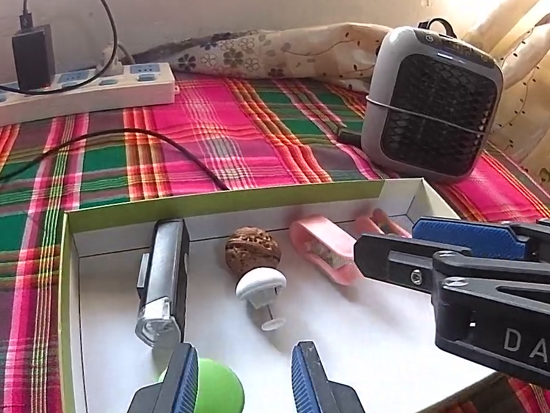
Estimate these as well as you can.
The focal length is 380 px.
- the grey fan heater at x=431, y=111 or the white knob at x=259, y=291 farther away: grey fan heater
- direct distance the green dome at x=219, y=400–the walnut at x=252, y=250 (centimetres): 9.0
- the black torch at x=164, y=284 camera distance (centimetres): 17.1
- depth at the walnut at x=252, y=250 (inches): 7.9
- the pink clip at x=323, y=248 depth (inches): 8.4
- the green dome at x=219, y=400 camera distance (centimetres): 13.0
